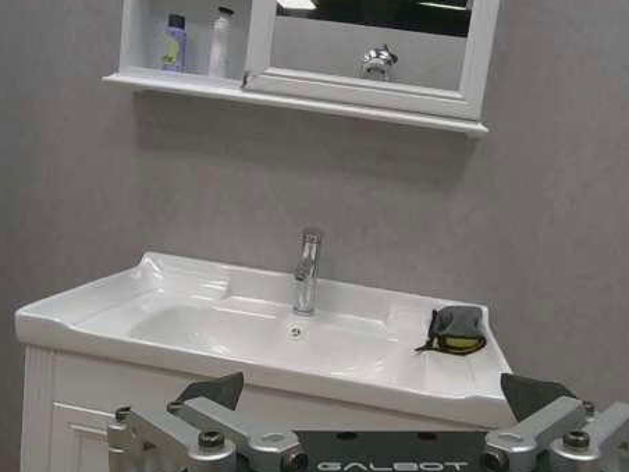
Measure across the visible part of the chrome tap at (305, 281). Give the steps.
Actual span: about 19.4 cm
Opposite edges: (301, 315), (312, 227)
Span in pixels = sqrt((312 - 301)^2 + (315 - 227)^2) = 89 px
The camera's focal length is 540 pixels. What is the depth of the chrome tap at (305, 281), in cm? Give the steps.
Distance from the camera = focal length * actual span / span in pixels = 540 * 19.4 / 89 = 117.7 cm
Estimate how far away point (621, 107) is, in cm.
110.8
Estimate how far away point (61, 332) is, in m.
0.829
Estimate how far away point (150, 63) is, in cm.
118.5
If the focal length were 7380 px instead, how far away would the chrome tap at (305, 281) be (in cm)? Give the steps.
Distance from the camera = focal length * actual span / span in pixels = 7380 * 19.4 / 89 = 1608.7 cm
